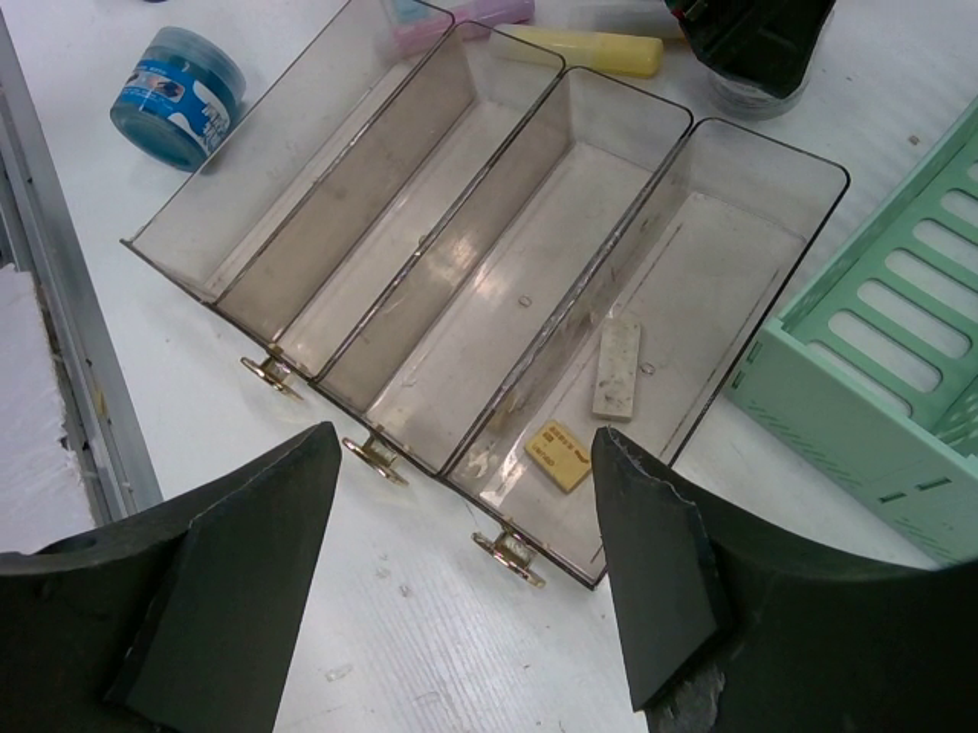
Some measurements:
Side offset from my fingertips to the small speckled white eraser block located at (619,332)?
Right by 0.074 metres

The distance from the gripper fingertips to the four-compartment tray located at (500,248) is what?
0.236 metres

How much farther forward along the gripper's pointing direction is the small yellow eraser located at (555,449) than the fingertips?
0.081 metres

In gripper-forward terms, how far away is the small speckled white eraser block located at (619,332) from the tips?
0.138 metres

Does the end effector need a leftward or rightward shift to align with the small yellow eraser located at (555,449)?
Right

